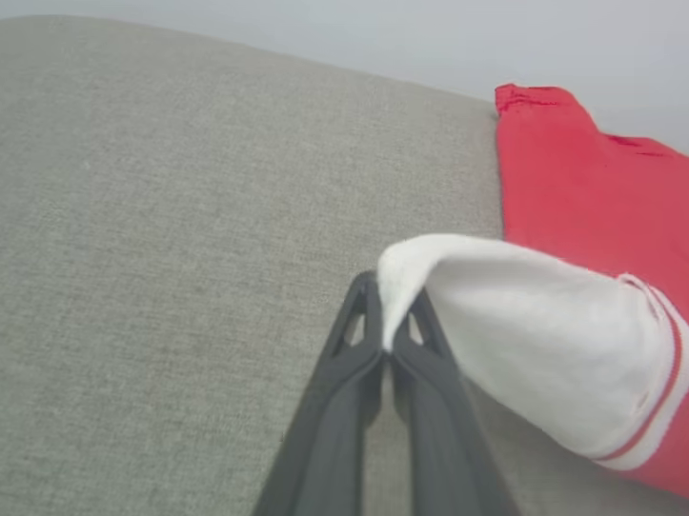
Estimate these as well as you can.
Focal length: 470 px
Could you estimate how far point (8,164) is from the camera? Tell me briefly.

Point (8,164) appears at a camera distance of 26 centimeters.

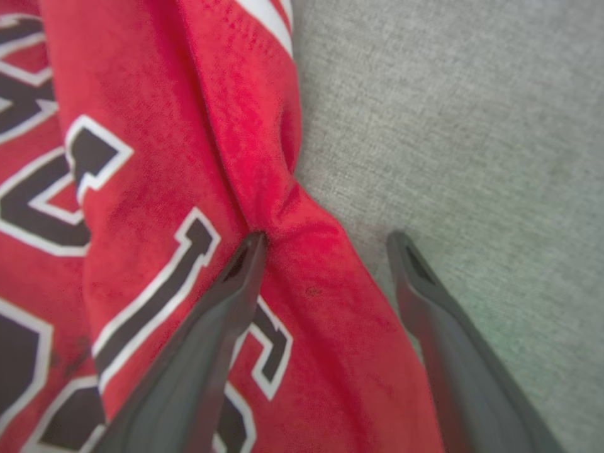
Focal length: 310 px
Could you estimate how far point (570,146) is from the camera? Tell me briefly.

Point (570,146) appears at a camera distance of 8 centimeters.

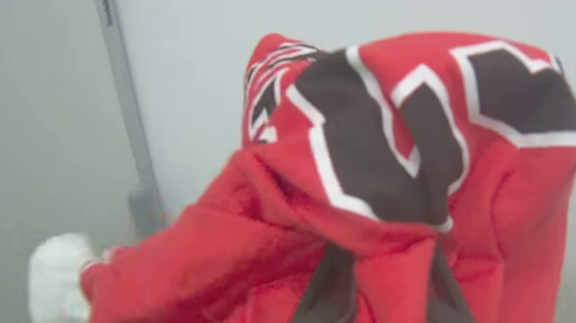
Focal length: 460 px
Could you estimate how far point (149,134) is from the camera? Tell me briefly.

Point (149,134) appears at a camera distance of 79 centimeters.

